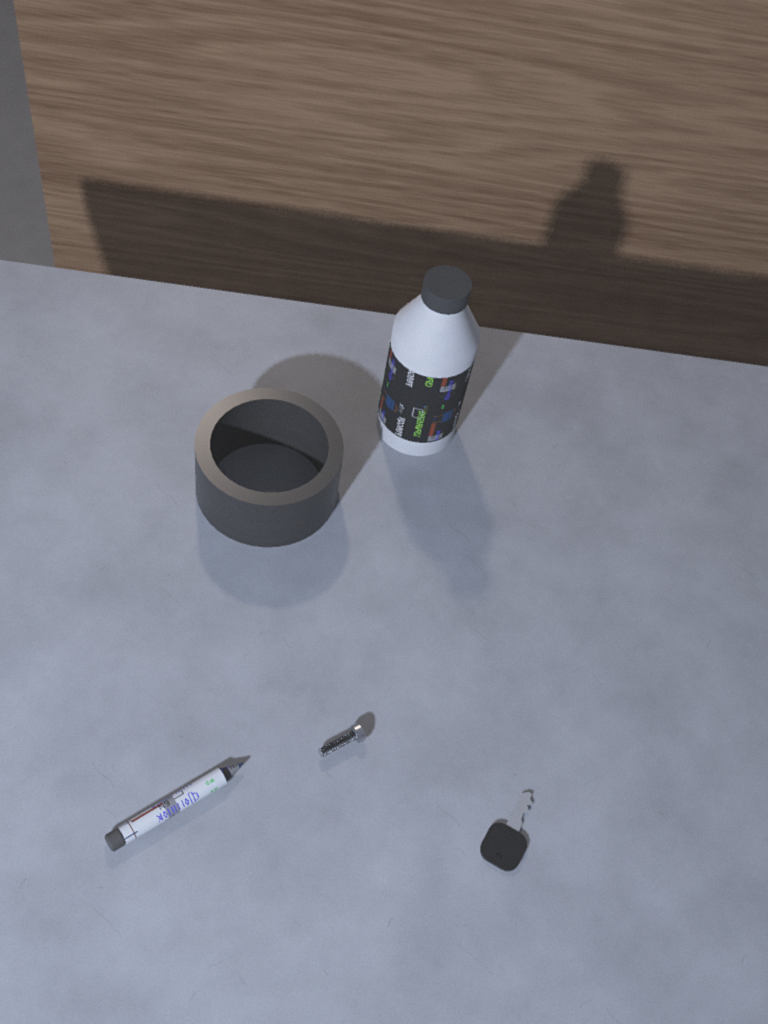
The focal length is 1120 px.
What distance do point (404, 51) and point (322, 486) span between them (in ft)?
1.73

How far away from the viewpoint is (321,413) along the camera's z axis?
73.8 cm

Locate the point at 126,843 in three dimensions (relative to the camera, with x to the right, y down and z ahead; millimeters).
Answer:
(-140, 180, 608)

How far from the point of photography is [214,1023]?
566mm

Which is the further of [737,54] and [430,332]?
[737,54]

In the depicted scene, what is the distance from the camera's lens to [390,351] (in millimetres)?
735

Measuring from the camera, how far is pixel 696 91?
104.6cm

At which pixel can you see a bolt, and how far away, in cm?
(344, 740), 65.3 cm

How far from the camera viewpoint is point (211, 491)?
70.4 cm

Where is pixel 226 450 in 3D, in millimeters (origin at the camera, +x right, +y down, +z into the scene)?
(-107, -42, 763)

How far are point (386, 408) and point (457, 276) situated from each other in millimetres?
114

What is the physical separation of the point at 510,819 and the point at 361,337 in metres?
0.38

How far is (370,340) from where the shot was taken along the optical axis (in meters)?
0.85

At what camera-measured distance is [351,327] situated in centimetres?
85.2

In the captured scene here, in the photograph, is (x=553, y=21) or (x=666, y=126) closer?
(x=553, y=21)

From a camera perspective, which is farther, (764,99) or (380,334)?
(764,99)

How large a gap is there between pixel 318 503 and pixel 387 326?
203 mm

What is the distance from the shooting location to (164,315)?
835 mm
